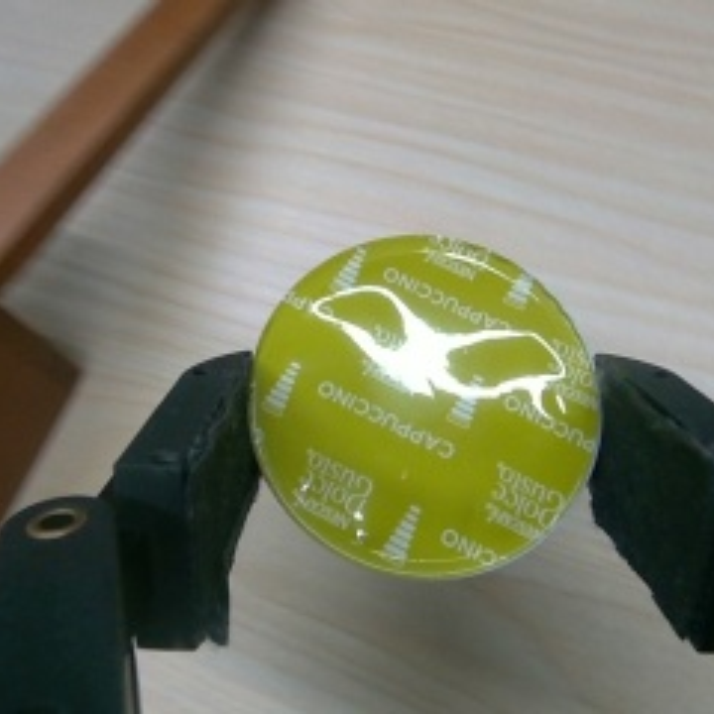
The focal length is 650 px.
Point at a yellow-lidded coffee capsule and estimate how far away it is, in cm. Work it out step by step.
Position in the image: (429, 417)
Edges: (251, 406), (599, 406)
Apparent span = 599 - 251 = 348 px
True span ≈ 4.6 cm
Distance = focal length · true span / apparent span = 650 · 4.6 / 348 = 8.6 cm
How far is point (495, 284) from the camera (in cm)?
8.7
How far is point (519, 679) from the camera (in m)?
0.140
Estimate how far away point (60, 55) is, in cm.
22.1
